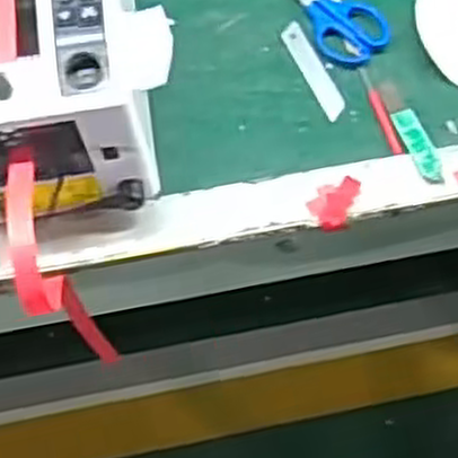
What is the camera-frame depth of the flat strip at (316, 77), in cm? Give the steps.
Edge pixels: (287, 25), (340, 117)
Actual size parallel to the image plane: about 9.1 cm
Size in the image = sqrt((340 - 287)^2 + (117 - 25)^2) = 106 px
Focal length: about 880 px
Depth = focal length * actual size / size in the image = 880 * 9.1 / 106 = 75.5 cm
